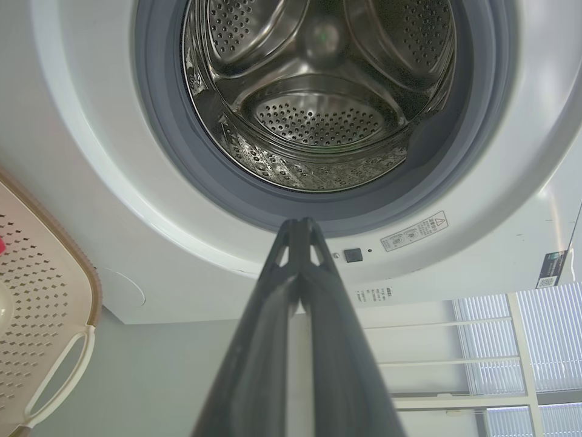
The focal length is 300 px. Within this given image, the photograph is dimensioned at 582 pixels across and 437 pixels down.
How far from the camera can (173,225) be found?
40.0 cm

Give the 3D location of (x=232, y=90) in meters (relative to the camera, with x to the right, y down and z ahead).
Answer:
(-0.134, -0.291, 0.672)

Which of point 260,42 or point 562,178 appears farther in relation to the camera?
point 260,42

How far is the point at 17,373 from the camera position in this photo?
355mm

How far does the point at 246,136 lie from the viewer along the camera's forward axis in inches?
27.64

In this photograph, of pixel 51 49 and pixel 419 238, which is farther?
pixel 419 238

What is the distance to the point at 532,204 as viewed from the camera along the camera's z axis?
0.293 meters

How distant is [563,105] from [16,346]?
2.196 feet

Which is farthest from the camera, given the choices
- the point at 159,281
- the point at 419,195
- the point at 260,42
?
the point at 260,42

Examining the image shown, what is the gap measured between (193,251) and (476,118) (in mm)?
361

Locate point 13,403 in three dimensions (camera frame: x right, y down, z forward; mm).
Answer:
(-302, 202, 321)

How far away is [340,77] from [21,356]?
692 millimetres

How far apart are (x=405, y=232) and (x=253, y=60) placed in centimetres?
49.1

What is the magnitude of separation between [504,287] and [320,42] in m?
0.534

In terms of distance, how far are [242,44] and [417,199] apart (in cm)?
50.3

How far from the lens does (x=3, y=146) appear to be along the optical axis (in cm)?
33.8

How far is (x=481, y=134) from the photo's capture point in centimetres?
27.4

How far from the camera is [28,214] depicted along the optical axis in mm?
354

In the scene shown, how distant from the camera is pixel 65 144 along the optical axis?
325 millimetres

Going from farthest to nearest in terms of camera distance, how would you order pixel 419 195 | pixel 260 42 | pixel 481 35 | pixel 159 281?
pixel 260 42 → pixel 159 281 → pixel 419 195 → pixel 481 35

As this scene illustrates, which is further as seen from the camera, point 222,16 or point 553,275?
point 222,16

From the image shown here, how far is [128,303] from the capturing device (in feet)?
1.694

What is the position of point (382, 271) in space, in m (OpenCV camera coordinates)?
(0.122, 0.071, 0.395)
